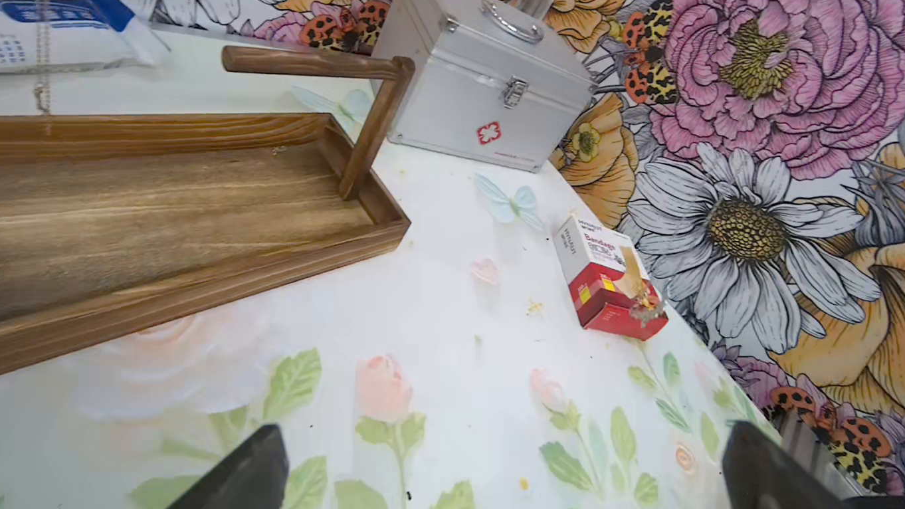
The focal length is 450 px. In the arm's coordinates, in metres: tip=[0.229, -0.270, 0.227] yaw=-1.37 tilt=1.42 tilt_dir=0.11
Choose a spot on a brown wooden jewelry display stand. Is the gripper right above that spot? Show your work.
Brown wooden jewelry display stand: at (97, 226)
Where the gripper would land: below the picture
Error right in the picture ≈ -0.191 m
Error up in the picture ≈ 0.185 m
Picture right, in the arm's axes = (cos(yaw), sin(yaw)) = (cos(-1.37), sin(-1.37)) = (0.199, -0.980)
Picture up, in the arm's axes = (-sin(yaw), cos(yaw)) = (0.980, 0.199)
Move = error right * picture right + error up * picture up = -0.191 * (0.199, -0.980) + 0.185 * (0.980, 0.199) = (0.143, 0.224) m
Target = tip + move = (0.229, -0.270) + (0.143, 0.224) = (0.372, -0.046) m
Distance to move = sqrt(0.143^2 + 0.224^2) = 0.266 m
Lined up (within 0.02 m)? 0.266 >= 0.02, so no
